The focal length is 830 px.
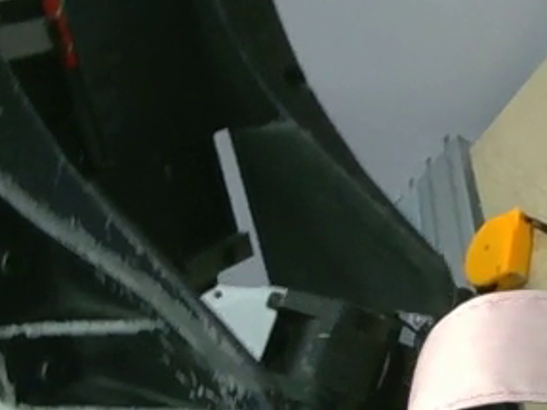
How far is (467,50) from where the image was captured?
713 mm

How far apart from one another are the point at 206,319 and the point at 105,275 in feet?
0.095

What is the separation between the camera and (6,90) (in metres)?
0.202

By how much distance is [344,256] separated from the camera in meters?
0.235

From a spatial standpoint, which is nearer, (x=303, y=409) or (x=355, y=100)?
(x=303, y=409)

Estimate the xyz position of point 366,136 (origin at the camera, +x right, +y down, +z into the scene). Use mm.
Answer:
(90, -65, 785)

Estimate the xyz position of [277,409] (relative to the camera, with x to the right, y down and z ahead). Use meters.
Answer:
(0.001, 0.043, 0.177)

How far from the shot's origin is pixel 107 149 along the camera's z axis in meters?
0.238

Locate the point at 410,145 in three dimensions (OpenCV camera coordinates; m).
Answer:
(0.133, -0.057, 0.785)

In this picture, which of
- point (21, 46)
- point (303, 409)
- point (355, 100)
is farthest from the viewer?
point (355, 100)

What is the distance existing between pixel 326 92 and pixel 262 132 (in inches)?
20.57

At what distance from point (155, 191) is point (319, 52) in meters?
0.506

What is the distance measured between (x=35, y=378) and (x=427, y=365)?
0.110 meters

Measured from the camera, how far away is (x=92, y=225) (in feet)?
0.631

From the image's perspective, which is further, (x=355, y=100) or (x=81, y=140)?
(x=355, y=100)

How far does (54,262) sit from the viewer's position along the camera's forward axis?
0.213 meters

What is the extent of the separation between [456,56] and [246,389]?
1.939ft

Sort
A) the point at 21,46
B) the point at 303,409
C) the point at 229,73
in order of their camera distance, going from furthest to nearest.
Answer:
the point at 303,409 > the point at 229,73 > the point at 21,46

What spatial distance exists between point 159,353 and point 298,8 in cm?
55.1

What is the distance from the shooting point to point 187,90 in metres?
0.253

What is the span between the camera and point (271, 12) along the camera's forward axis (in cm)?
25.2

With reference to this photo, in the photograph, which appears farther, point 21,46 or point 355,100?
point 355,100

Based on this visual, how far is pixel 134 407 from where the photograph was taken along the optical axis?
20.3 cm
